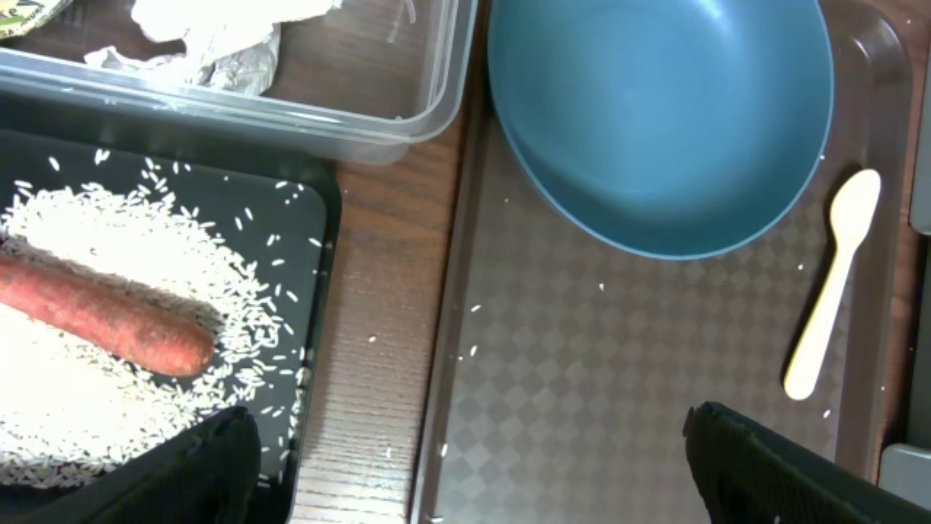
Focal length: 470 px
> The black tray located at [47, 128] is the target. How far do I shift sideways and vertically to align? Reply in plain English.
You point straight at the black tray located at [47, 128] after moving 20.3 centimetres to the left and 3.1 centimetres up.
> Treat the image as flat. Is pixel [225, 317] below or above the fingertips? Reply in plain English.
Pixel [225, 317] appears above the fingertips in the image.
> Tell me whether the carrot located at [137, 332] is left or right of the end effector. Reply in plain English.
Relative to the gripper, the carrot located at [137, 332] is on the left.
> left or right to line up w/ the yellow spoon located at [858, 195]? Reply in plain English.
Compared with the jaws, the yellow spoon located at [858, 195] is off to the right.
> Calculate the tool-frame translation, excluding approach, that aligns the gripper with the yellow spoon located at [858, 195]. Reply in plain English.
In the gripper frame, pointing the fingers straight at the yellow spoon located at [858, 195] calls for a shift of 26.4 centimetres to the right and 2.6 centimetres down.
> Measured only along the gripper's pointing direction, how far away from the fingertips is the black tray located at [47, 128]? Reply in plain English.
In the pointing direction, the distance still to close between the jaws and the black tray located at [47, 128] is 15.9 centimetres.
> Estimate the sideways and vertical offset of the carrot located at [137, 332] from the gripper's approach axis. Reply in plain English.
Aligning the claw with the carrot located at [137, 332] in the end effector's frame takes 14.9 centimetres to the left and 4.9 centimetres down.
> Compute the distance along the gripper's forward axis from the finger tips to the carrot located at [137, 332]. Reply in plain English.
The along-axis distance from the fingertips to the carrot located at [137, 332] works out to 10.5 centimetres.
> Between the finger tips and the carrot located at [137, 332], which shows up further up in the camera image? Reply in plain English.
The carrot located at [137, 332] is further up in the camera image.
